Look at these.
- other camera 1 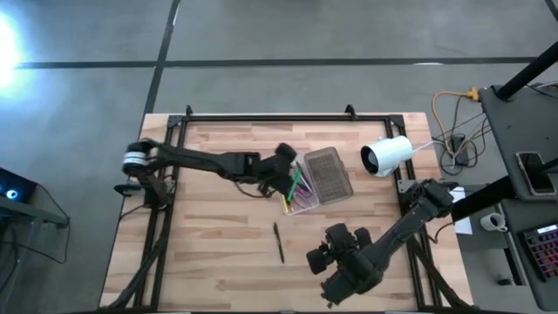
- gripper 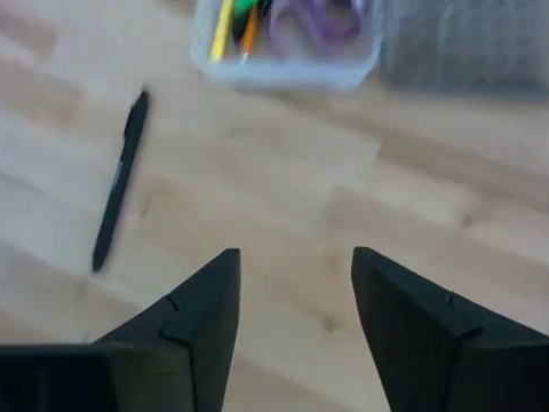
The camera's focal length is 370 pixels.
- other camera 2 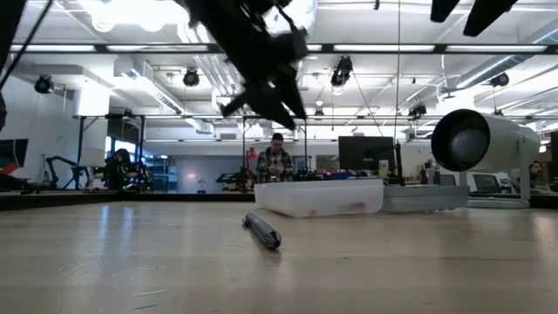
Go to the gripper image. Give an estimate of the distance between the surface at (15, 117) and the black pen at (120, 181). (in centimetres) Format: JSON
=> {"answer_cm": 11.3}
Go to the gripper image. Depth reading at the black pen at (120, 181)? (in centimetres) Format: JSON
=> {"answer_cm": 28.4}
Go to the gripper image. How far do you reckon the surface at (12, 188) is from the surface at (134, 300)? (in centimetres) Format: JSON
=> {"answer_cm": 13.7}
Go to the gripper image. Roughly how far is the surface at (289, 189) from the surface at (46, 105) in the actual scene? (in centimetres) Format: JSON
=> {"answer_cm": 21.4}
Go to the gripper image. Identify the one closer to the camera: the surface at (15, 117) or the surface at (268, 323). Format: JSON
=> {"answer": "surface at (268, 323)"}
